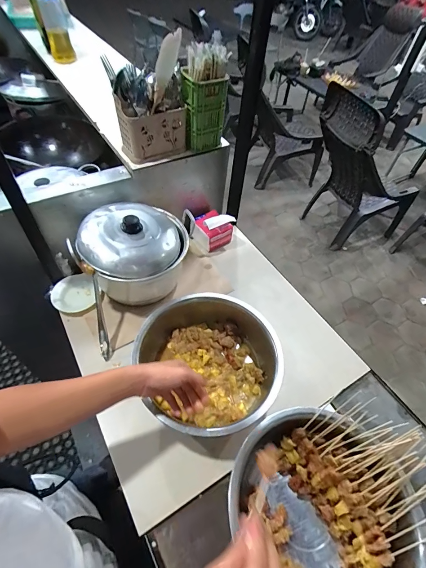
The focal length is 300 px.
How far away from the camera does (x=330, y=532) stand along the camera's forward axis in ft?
1.72

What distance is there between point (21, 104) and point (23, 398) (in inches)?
60.77

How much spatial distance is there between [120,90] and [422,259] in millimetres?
2456

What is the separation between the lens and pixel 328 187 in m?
2.33

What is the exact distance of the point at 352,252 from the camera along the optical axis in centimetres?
236.0

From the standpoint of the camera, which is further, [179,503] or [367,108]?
[367,108]

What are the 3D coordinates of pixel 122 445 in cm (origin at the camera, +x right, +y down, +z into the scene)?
(-17.8, 31.5, 59.0)

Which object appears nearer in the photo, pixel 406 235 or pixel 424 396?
pixel 424 396

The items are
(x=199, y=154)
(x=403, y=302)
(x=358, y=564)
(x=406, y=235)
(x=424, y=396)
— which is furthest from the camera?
(x=406, y=235)

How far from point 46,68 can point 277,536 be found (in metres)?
1.90

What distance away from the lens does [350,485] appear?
52.8 cm

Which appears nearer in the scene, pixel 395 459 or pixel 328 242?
pixel 395 459

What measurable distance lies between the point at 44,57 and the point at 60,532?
1706mm

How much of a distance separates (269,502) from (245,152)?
2.773 ft

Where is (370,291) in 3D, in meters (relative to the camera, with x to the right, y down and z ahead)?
(1.097, 0.055, 2.097)

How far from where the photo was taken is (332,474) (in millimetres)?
535

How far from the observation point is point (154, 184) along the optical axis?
0.83m

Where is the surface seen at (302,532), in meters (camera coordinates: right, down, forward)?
(0.156, 0.436, 0.529)

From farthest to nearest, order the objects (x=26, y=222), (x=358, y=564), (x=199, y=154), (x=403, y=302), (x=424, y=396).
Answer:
(x=403, y=302) > (x=424, y=396) > (x=199, y=154) > (x=26, y=222) > (x=358, y=564)

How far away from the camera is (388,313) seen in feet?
6.66

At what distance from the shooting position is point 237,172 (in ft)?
3.03

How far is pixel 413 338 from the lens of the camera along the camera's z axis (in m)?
1.93

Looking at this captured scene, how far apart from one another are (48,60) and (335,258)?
215.2 centimetres
